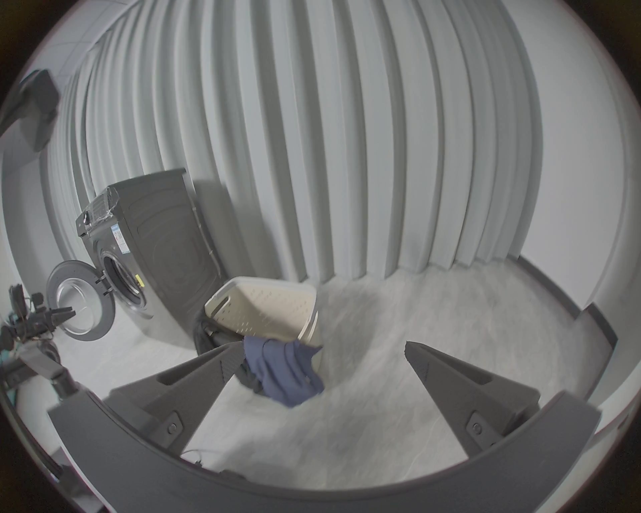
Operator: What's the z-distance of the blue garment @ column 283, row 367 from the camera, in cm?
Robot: That's 35.9 cm.
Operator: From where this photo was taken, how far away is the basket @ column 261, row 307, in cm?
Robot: Looks like 71.1 cm.
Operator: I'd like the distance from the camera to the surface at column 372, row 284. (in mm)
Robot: Its depth is about 1065 mm.
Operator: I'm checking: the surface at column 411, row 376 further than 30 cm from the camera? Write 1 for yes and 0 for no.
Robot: 1
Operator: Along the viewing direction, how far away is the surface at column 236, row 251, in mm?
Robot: Around 1067 mm.
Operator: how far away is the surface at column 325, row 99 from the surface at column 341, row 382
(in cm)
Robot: Close to 122.0 cm.
